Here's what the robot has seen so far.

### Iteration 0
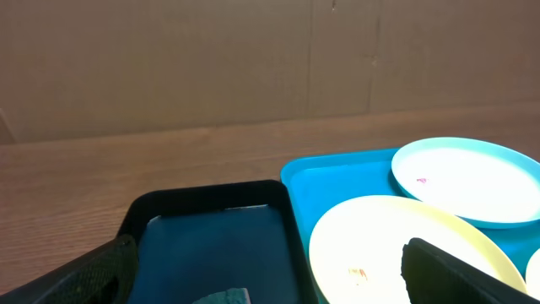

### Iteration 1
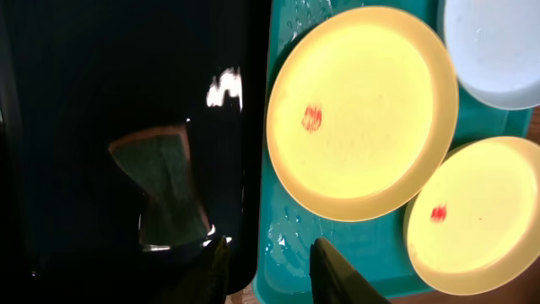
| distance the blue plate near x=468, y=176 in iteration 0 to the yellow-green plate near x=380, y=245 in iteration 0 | 198 mm |
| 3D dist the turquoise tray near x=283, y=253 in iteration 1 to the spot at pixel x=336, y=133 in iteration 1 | 130 mm |
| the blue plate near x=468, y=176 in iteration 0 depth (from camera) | 390 mm |
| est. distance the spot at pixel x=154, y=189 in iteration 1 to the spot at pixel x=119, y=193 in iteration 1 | 40 mm |
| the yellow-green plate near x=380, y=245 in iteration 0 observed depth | 299 mm |
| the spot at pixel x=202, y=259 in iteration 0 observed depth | 294 mm |
